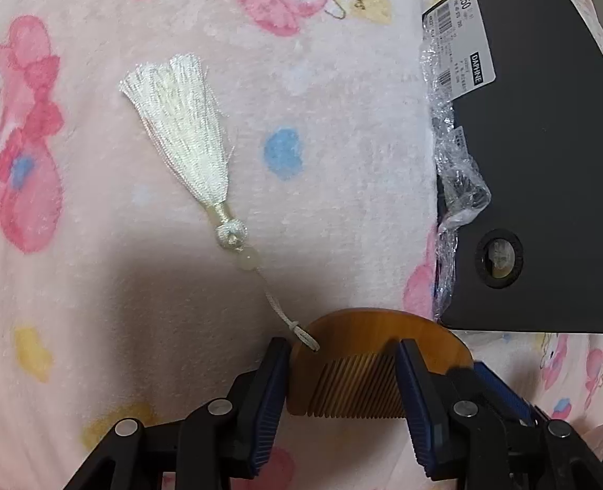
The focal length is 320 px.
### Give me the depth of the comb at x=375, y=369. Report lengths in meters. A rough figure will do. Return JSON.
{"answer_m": 0.11}

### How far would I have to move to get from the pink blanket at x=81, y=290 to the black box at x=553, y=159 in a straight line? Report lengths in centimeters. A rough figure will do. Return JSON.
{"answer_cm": 19}

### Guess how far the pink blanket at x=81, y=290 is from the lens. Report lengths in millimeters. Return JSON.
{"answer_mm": 91}

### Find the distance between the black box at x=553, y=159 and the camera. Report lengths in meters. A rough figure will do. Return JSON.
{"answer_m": 0.10}

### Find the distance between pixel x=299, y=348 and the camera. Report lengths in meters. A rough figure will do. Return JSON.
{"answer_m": 0.11}

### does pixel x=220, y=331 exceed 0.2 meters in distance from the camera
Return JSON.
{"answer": false}

